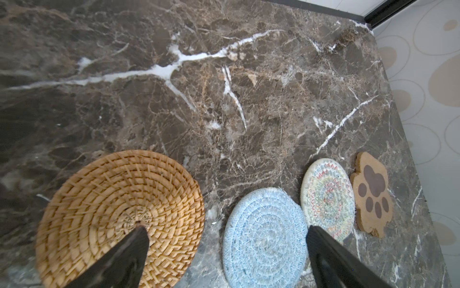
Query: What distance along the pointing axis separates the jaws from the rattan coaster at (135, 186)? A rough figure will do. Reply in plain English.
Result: Around 37 millimeters to go.
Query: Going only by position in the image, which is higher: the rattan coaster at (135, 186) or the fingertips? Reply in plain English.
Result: The rattan coaster at (135, 186) is higher in the image.
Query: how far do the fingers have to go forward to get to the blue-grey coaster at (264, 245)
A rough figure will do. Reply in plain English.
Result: 41 millimeters in the pointing direction.
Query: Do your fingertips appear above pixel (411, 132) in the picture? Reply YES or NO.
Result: NO.
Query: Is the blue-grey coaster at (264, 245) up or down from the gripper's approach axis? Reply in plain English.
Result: In the gripper frame, pointing straight at the blue-grey coaster at (264, 245) requires the gripper to move down.
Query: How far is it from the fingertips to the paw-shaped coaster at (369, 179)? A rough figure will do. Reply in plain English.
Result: Something like 294 millimeters.
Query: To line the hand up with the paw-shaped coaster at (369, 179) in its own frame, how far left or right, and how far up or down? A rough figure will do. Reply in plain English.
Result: Move 239 millimeters to the right and 81 millimeters down.
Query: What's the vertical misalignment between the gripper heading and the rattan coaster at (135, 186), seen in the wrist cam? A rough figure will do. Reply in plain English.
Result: 5 millimeters up.
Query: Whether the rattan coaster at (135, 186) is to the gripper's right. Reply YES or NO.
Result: NO
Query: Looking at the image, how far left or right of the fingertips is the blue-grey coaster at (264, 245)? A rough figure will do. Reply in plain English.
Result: Approximately 38 millimeters to the right.
